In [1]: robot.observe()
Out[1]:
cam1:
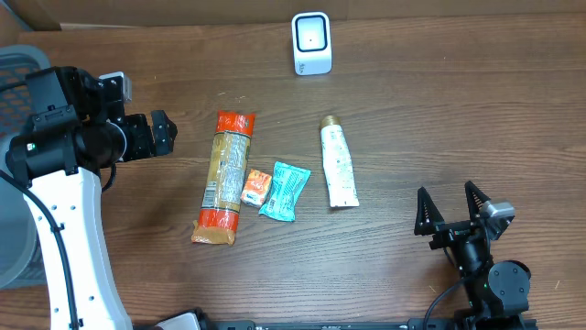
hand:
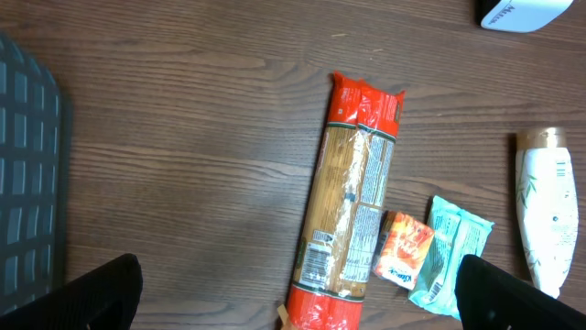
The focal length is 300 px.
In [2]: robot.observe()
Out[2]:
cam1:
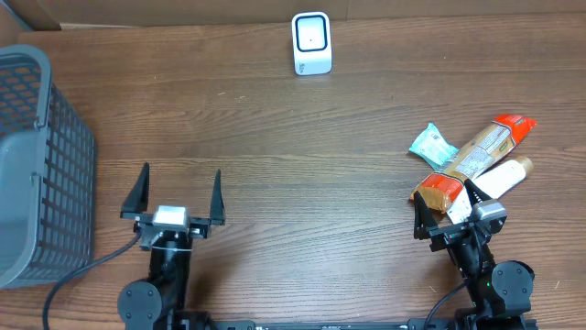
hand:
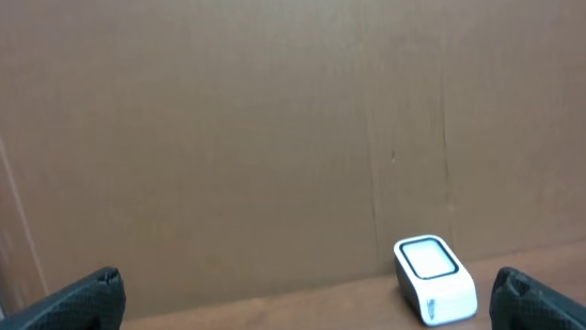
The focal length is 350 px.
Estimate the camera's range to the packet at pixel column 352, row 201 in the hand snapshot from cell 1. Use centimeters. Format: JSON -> {"answer_cm": 31.9}
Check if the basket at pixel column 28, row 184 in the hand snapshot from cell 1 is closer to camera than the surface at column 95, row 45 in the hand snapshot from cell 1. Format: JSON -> {"answer": true}
